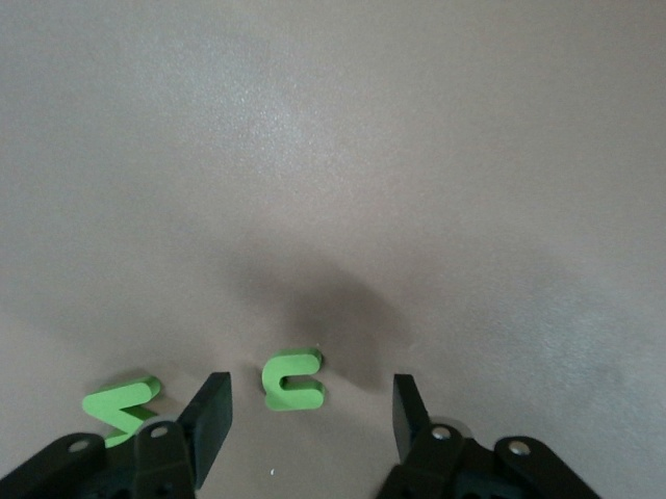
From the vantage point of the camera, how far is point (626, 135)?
152 millimetres

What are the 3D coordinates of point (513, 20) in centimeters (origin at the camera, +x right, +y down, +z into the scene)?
(6.7, -8.8, 15.0)

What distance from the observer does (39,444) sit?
0.182m

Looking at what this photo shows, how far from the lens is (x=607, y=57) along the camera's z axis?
150 mm

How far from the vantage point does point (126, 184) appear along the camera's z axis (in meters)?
0.166

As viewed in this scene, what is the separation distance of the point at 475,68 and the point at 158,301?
15.9 centimetres

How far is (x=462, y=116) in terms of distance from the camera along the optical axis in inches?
6.11

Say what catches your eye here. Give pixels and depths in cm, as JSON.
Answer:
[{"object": "green letter", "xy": [274, 381], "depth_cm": 16.4}]

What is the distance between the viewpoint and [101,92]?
163 millimetres

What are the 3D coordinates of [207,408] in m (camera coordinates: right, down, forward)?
(-0.042, 0.050, 0.130)

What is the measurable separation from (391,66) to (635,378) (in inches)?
6.24

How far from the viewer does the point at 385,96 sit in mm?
156

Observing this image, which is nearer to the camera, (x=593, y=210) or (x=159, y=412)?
(x=593, y=210)

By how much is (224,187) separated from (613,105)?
6.06 inches

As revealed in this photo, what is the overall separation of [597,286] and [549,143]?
5.9cm

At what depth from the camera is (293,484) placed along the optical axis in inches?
6.93
